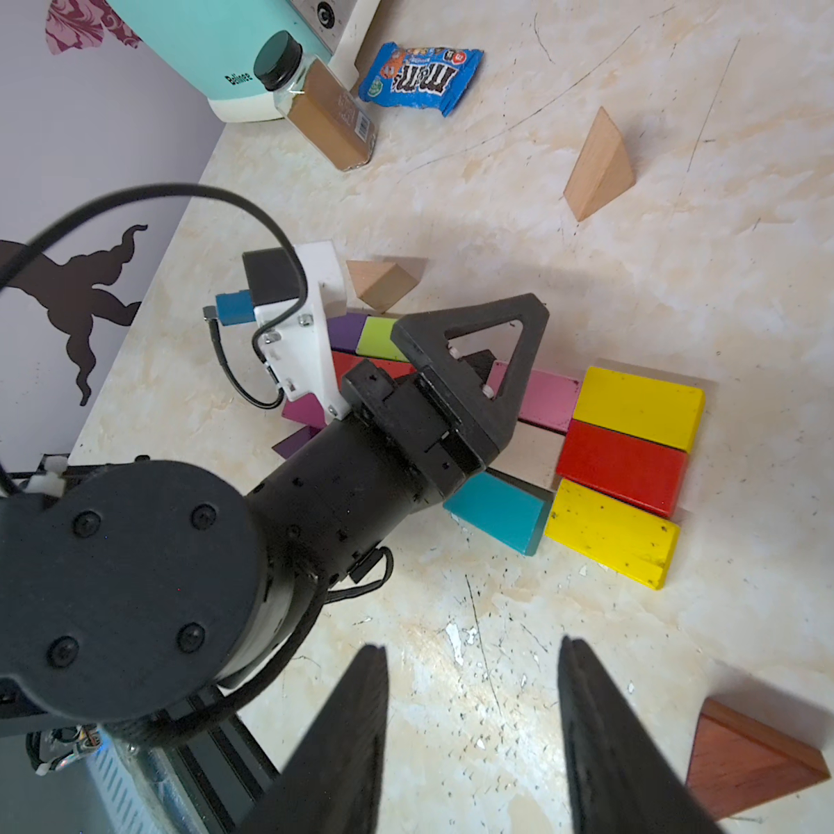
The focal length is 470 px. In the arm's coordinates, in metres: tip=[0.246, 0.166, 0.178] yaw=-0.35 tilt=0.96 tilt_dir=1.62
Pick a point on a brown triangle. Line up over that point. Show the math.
Brown triangle: pixel (750, 759)
Spot straight below the gripper: (639, 635)
Gap right in the image: about 0.042 m
Gap up in the image: about -0.038 m
Image right, in the arm's axes = (cos(yaw), sin(yaw)) = (cos(-0.35), sin(-0.35)) = (0.939, -0.343)
Image up, in the arm's axes = (-sin(yaw), cos(yaw)) = (0.343, 0.939)
Move = gap right * image right + gap up * image up = 0.042 * (0.939, -0.343) + (-0.038) * (0.343, 0.939) = (0.026, -0.050) m
New position = tip + move = (0.246, 0.166) + (0.026, -0.050) = (0.272, 0.116) m
Length of the move = sqrt(0.026^2 + (-0.050)^2) = 0.056 m
Already lined up (within 0.02 m)? 0.056 >= 0.02, so no
